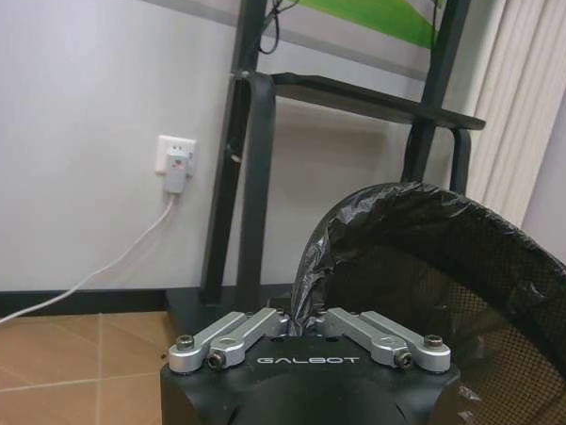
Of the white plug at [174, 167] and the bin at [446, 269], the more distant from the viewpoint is the white plug.
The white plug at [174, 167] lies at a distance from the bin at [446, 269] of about 66.7cm.
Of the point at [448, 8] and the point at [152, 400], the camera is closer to the point at [152, 400].
